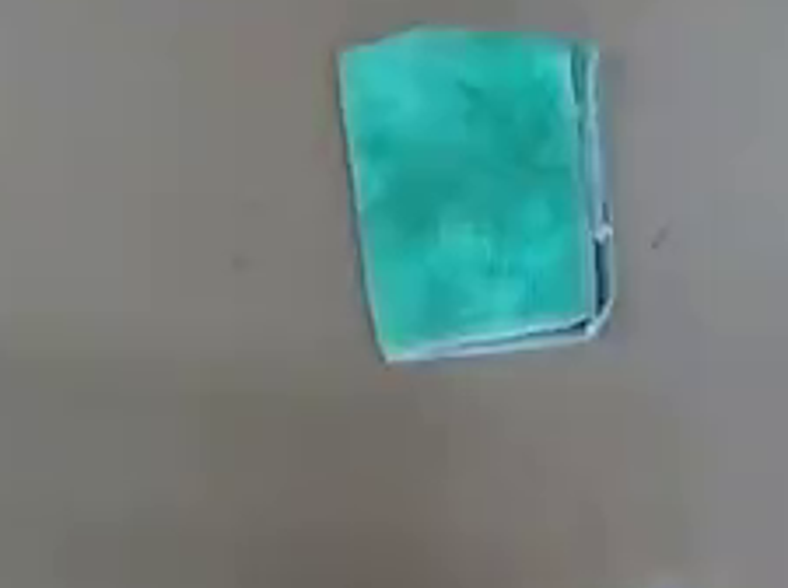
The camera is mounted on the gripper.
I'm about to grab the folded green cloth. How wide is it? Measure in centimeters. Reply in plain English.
Around 11.7 centimetres, I'd say.
